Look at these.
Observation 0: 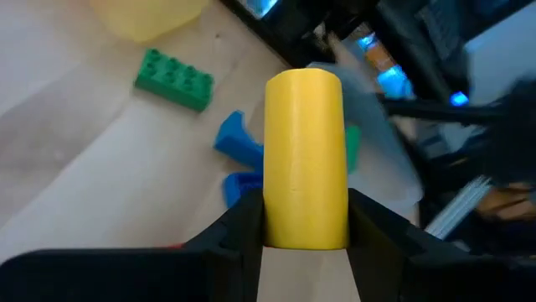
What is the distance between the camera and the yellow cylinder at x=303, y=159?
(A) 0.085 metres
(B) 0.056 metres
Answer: (A) 0.085 metres
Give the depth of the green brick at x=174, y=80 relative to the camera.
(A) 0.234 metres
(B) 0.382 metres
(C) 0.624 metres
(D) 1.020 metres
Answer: (A) 0.234 metres
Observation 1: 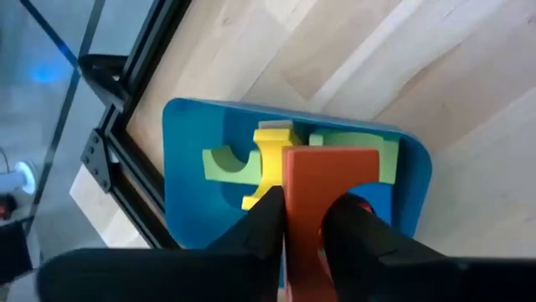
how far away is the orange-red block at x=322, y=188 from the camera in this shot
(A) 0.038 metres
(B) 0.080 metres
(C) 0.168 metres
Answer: (B) 0.080 metres
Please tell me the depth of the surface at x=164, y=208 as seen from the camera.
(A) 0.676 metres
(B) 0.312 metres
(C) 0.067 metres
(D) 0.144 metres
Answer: (B) 0.312 metres
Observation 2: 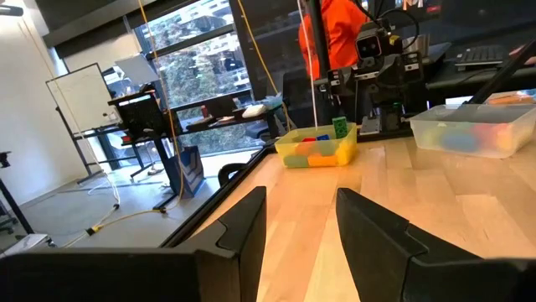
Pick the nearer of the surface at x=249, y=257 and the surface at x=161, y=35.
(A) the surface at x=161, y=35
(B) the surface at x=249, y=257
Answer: (B) the surface at x=249, y=257
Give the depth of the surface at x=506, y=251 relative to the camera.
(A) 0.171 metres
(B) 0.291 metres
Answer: (B) 0.291 metres
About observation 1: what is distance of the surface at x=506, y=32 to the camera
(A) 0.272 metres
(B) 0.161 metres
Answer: (B) 0.161 metres
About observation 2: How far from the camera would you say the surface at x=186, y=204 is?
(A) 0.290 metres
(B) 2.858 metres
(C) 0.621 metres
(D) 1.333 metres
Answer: (B) 2.858 metres
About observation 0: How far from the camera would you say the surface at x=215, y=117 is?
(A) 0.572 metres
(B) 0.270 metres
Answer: (B) 0.270 metres
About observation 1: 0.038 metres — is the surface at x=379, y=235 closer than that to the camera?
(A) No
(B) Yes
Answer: (A) No
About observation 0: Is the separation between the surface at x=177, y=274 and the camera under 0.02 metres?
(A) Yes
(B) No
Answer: (B) No
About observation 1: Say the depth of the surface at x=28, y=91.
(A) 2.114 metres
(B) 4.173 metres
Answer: (A) 2.114 metres
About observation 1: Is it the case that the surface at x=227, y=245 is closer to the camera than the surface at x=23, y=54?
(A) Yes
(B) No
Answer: (A) Yes
